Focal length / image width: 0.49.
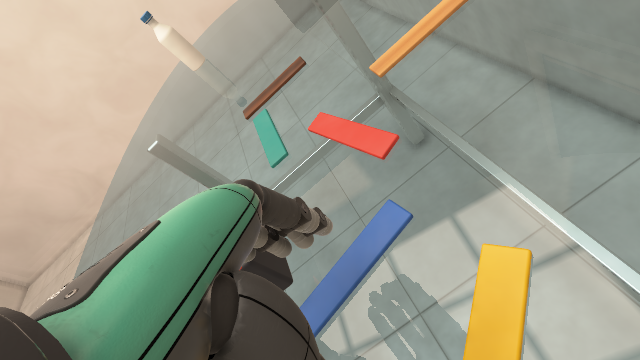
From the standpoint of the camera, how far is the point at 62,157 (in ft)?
8.440

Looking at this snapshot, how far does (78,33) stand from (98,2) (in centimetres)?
24.9

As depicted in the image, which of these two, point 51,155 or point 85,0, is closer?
point 85,0

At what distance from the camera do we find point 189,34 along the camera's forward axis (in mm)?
2360

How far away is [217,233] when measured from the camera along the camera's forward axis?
103 mm

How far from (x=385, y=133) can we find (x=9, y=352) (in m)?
0.300

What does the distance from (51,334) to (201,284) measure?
0.032 meters

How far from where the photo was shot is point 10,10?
197.2 centimetres

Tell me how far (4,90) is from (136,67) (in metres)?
0.832

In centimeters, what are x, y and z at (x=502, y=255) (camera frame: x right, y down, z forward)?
(11.4, 4.7, 20.5)

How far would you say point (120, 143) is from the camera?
265.7 cm

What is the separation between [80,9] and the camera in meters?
2.076

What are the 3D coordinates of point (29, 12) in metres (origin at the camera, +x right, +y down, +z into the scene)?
(-1.777, -1.024, 2.005)

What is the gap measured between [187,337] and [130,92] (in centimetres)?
284.3

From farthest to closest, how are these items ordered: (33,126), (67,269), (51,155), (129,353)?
(67,269) > (51,155) > (33,126) > (129,353)

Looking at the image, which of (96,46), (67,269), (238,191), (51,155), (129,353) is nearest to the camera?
(129,353)

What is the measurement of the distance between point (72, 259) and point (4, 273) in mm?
780

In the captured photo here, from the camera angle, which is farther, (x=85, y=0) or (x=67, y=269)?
(x=67, y=269)

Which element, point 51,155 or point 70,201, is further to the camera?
point 70,201

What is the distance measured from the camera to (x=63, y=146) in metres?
2.527

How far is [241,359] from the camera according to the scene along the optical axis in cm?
9.0

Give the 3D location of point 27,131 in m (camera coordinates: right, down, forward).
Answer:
(-2.127, -0.353, 2.385)

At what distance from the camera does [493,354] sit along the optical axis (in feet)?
0.600
